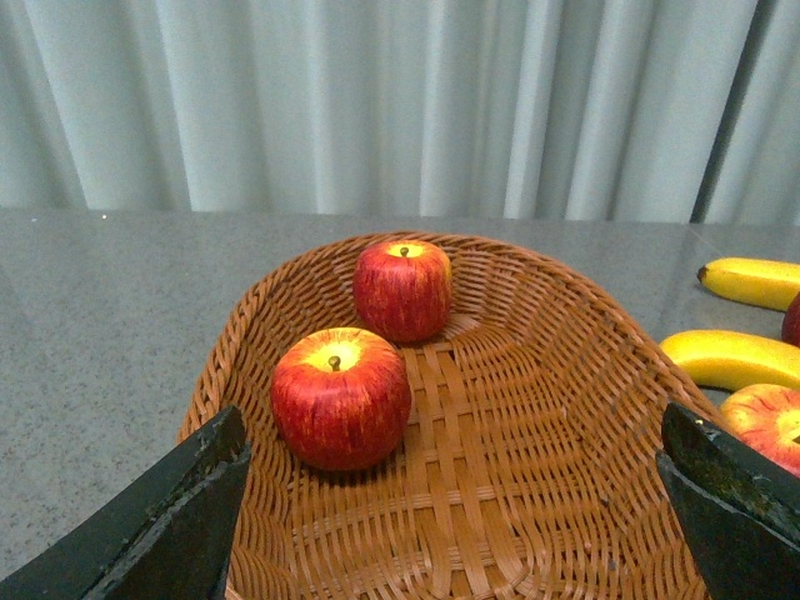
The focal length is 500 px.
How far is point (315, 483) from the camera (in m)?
0.256
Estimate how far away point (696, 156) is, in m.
0.598
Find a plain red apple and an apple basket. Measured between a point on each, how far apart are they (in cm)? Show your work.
Plain red apple: pixel (340, 393), depth ≈ 23.3 cm
Apple basket: pixel (518, 490), depth ≈ 25.5 cm
Gap in the image plane ≈ 10.4 cm
Depth gap = 25.5 - 23.3 = 2.2 cm
Distance = √(gap in the image plane² + depth gap²) = √(10.4² + 2.2²) = 10.6 cm
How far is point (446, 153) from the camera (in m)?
0.605
